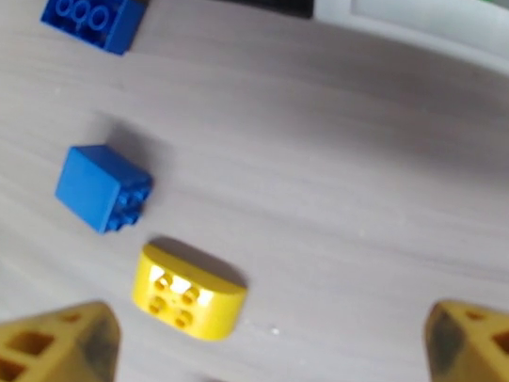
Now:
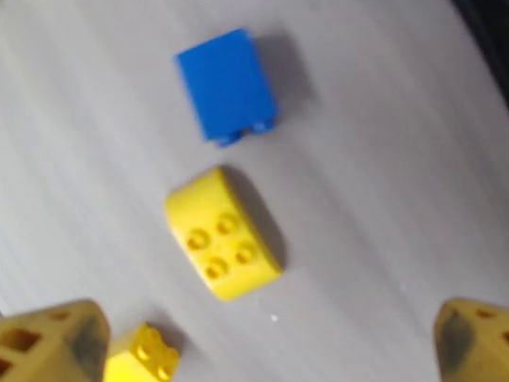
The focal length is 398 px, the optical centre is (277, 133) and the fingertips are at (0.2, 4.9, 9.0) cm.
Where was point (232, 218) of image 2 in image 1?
[163, 274]
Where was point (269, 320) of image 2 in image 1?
[273, 335]
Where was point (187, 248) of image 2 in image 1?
[154, 315]
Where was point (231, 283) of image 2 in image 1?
[203, 323]
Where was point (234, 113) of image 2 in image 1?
[98, 200]
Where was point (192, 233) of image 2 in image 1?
[150, 302]
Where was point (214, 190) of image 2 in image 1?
[144, 262]
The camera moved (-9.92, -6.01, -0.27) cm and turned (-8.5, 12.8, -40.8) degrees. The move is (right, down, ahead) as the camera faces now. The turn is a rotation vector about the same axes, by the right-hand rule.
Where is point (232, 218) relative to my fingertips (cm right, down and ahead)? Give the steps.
Match in image 1: (163, 274)
Lens distortion: too large to triangulate
Depth ~ 17.3 cm
Right of the camera = (x - centre x) * depth / focal length = (232 - 277) * 17.3 / 398 = -2.0 cm
Down from the camera = (y - centre y) * depth / focal length = (218 - 133) * 17.3 / 398 = 3.7 cm
From the fingertips = (right, down, depth) - fingertips = (-2.0, 3.7, 17.3) - (0.2, 4.9, 9.0) = (-2.2, -1.2, 8.3) cm
Between the fingers? no
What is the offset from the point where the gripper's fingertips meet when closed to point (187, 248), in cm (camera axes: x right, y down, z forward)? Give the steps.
Match in image 1: (154, 315)
Lens distortion: too large to triangulate
Depth ~ 17.1 cm
Right of the camera ~ -4.1 cm
Down from the camera ~ 5.2 cm
From the fingertips = (right, down, depth) - fingertips = (-4.1, 5.2, 17.1) - (0.2, 4.9, 9.0) = (-4.3, 0.3, 8.1) cm
Between the fingers? no
